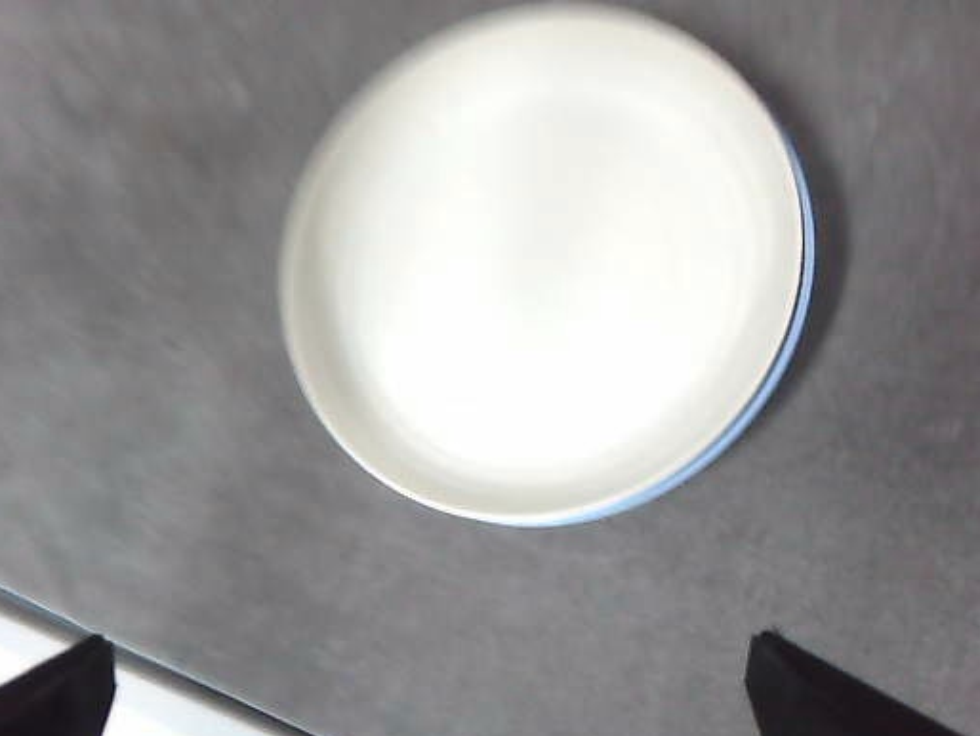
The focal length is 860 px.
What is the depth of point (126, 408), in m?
0.447
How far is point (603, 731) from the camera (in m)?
0.332
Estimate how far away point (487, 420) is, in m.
0.357
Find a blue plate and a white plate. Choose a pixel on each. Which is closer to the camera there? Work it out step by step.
Blue plate: at (809, 245), depth ≈ 30.4 cm
White plate: at (540, 258), depth ≈ 35.5 cm
Compare the depths: 30.4 < 35.5
Closer: blue plate
